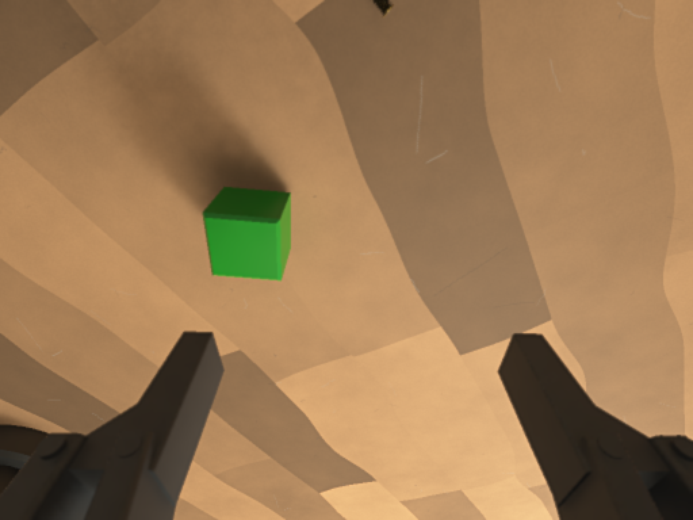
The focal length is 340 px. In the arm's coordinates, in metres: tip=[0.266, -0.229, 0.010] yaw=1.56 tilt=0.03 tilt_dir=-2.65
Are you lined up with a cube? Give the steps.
Cube: at (248, 233)
Where the gripper would land: (358, 235)
Error right in the picture ≈ -0.042 m
Error up in the picture ≈ 0.017 m
Picture right, in the arm's axes = (cos(yaw), sin(yaw)) = (cos(1.56), sin(1.56)) = (0.011, 1.000)
Picture up, in the arm's axes = (-sin(yaw), cos(yaw)) = (-1.000, 0.011)
Move = error right * picture right + error up * picture up = -0.042 * (0.011, 1.000) + 0.017 * (-1.000, 0.011) = (-0.017, -0.042) m
Target = tip + move = (0.266, -0.229) + (-0.017, -0.042) = (0.249, -0.271) m
Distance to move = sqrt((-0.017)^2 + (-0.042)^2) = 0.045 m
Lined up (within 0.02 m)? 0.045 >= 0.02, so no
